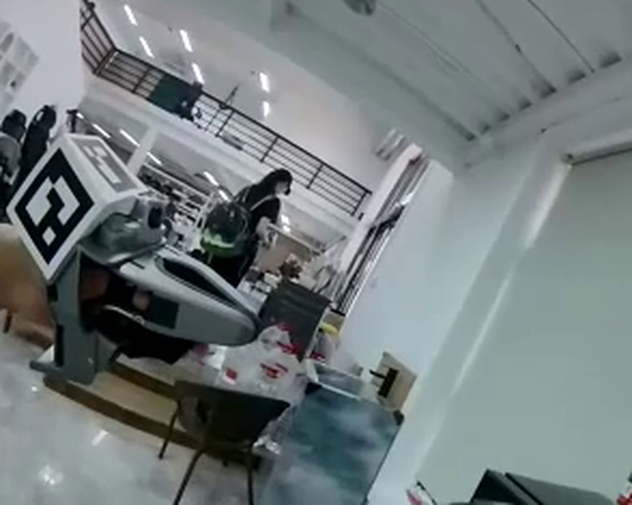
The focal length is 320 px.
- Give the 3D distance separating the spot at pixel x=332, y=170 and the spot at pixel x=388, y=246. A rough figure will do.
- 12 feet
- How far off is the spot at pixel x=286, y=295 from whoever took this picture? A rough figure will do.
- 10 feet
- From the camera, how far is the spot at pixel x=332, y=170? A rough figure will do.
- 23 feet
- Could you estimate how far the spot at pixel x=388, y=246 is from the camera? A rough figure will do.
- 12 feet
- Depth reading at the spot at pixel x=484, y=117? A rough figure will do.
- 8 feet
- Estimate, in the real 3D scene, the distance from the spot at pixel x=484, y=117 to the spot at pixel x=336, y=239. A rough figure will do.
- 16 feet
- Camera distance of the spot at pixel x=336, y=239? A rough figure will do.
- 23 feet
